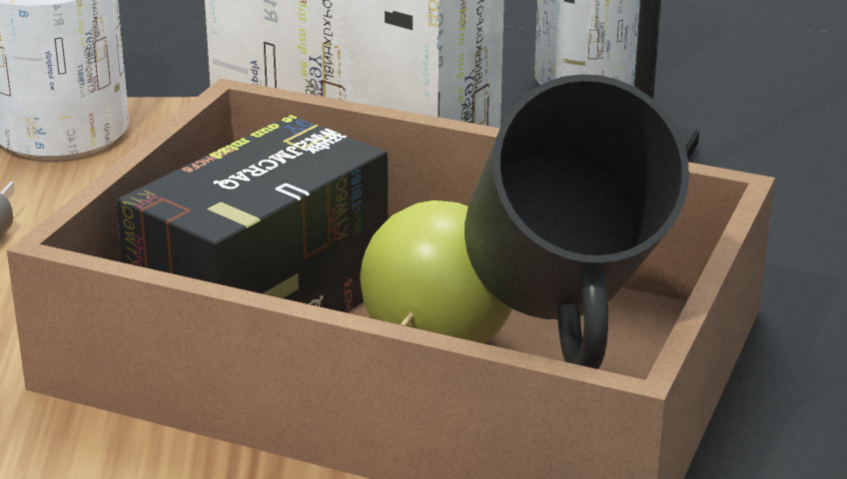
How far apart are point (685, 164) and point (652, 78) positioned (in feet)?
0.754

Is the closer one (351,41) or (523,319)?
(523,319)

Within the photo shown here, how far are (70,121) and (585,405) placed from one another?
0.428 m

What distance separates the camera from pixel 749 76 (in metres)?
1.104

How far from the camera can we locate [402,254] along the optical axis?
77.4cm

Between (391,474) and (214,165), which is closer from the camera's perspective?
(391,474)

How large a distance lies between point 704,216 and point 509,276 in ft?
0.475

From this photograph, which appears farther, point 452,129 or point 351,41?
point 351,41

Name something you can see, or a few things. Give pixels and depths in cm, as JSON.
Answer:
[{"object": "mug", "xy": [576, 198], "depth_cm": 77.9}]

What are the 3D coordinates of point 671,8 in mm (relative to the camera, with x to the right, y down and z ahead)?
(175, -163, 1204)

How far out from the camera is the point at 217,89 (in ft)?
2.969

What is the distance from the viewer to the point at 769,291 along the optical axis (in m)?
0.872

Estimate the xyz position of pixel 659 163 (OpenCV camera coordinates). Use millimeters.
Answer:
(100, -32, 720)

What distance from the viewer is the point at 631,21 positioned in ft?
3.435

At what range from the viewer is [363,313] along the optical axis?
2.777ft

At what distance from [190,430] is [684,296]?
0.851 feet

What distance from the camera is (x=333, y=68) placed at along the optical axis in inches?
38.85

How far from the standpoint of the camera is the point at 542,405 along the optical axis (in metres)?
0.682
